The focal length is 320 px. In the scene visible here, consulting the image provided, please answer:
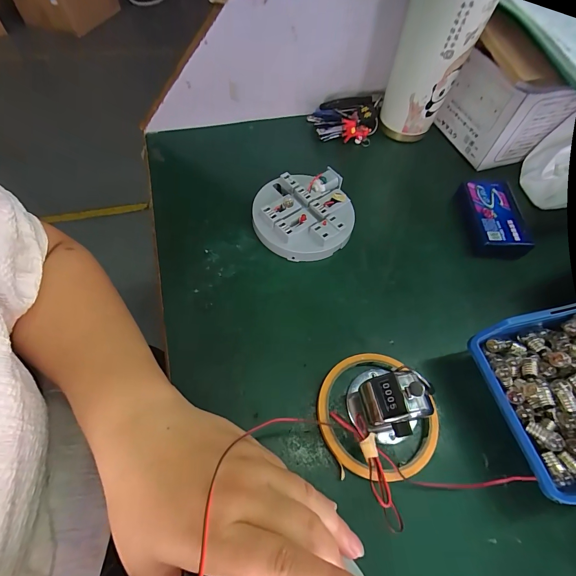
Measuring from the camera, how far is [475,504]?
0.729 feet

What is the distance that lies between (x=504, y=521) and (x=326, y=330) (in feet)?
0.581

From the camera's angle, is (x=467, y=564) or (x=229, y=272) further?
(x=229, y=272)

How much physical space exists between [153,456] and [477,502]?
8.60 inches

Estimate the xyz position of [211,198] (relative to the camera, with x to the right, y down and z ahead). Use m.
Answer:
(-0.109, -0.128, 0.457)

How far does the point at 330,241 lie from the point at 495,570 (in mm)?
263

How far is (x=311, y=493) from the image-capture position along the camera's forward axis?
7.48 inches

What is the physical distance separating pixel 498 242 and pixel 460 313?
3.34 inches

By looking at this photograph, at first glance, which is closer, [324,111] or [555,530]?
[555,530]

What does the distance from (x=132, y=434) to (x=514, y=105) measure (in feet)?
1.485

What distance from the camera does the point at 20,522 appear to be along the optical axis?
189 mm

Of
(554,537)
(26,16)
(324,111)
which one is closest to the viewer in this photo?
(554,537)

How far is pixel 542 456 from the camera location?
19.9 cm

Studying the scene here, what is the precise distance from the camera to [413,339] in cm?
28.0

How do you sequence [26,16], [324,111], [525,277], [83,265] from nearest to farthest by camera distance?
[83,265] < [525,277] < [324,111] < [26,16]

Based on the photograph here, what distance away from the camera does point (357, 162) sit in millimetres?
427

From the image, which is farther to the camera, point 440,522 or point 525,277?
point 525,277

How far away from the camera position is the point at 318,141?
0.412 meters

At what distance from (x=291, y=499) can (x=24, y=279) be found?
0.234 metres

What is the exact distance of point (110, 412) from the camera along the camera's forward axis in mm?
193

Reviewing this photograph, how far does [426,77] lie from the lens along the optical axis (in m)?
0.348

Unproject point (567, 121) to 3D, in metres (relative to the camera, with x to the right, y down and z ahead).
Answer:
(0.321, -0.191, 0.368)

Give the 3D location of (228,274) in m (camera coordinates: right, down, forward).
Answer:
(-0.056, -0.013, 0.302)
